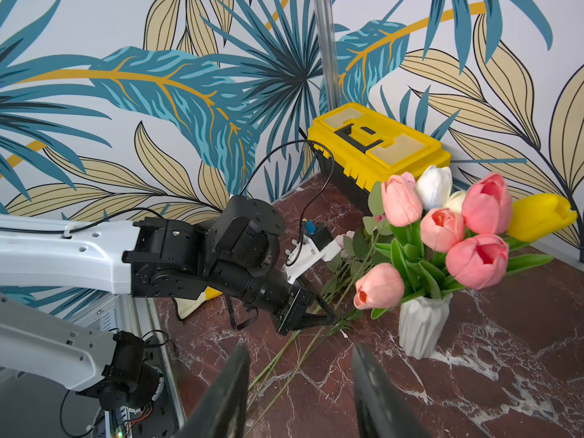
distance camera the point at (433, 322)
0.320 metres
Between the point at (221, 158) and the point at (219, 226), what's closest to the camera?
the point at (219, 226)
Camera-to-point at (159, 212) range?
0.666 metres
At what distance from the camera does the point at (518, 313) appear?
0.424 metres
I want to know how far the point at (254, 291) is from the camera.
0.323 metres
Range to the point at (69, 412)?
0.503 metres
